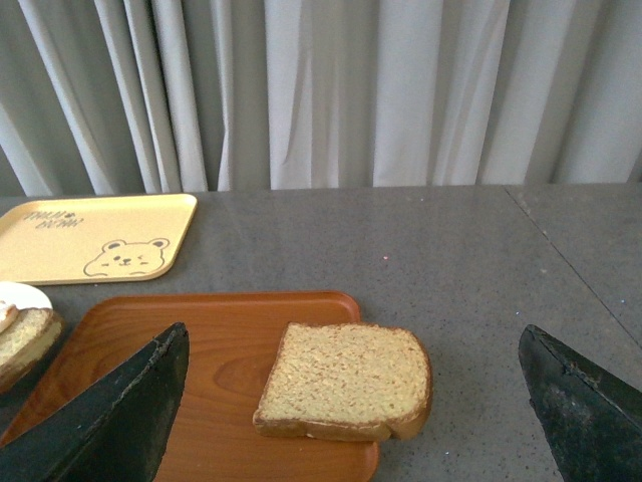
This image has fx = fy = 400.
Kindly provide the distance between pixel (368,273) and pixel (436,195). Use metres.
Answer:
0.264 metres
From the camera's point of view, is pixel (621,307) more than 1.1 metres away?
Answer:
No
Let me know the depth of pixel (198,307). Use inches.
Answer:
18.2 inches
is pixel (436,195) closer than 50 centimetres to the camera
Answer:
No
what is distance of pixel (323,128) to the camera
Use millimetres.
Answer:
660 millimetres
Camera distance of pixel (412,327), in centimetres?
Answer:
43.6 centimetres
